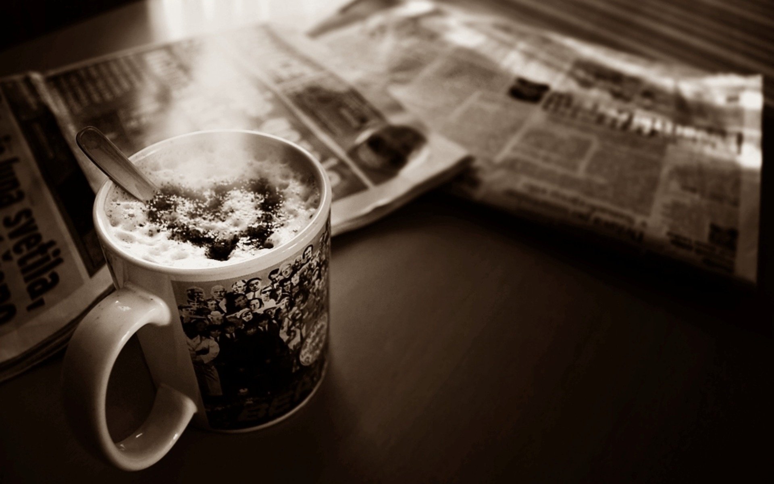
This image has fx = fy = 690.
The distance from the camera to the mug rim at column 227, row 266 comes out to 0.223m.
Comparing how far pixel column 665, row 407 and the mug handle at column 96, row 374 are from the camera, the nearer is the mug handle at column 96, row 374.
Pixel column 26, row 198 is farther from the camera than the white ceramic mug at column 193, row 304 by 0.131m.
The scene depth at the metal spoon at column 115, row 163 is 0.244m.
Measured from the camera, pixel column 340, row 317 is 0.335m away.
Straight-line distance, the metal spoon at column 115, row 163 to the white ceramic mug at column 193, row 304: 0.060m.
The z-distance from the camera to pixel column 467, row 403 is 0.300m.
